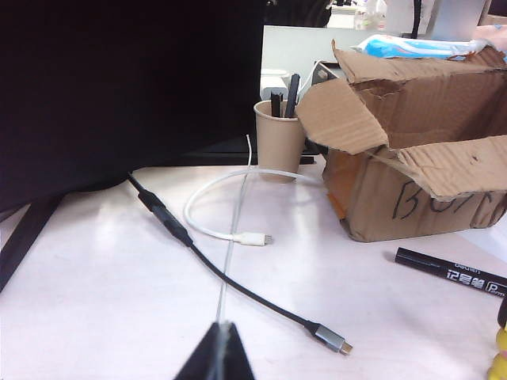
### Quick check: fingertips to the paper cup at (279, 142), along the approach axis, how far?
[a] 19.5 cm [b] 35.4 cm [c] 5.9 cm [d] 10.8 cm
[b]

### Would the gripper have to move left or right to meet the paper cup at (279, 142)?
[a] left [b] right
[b]

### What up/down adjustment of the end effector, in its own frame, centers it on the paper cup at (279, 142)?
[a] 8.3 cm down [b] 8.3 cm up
[a]

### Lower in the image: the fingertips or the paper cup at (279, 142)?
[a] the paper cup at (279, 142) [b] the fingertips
[b]

